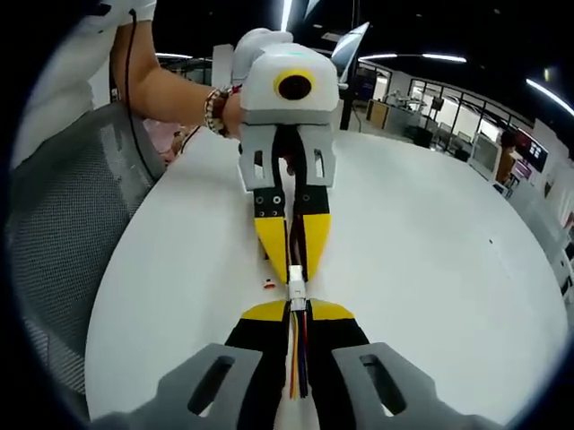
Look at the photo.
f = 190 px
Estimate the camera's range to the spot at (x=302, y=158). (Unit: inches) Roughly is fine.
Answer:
6 inches
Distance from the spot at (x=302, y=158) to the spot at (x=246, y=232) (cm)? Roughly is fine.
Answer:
10 centimeters
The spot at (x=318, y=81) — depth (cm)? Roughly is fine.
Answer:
11 centimeters
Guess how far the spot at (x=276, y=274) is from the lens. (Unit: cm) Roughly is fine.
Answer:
16 centimeters
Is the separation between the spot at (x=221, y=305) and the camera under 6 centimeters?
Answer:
no
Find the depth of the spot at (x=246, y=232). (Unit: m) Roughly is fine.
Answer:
0.20 meters
